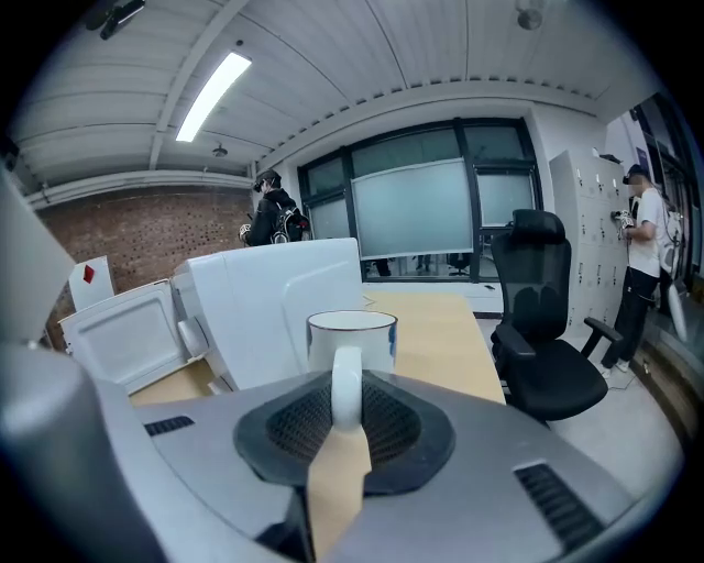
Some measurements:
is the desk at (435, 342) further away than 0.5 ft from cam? Yes.
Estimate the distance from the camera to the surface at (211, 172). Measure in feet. 7.0
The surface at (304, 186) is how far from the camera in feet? 9.0
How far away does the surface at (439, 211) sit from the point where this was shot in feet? 6.6
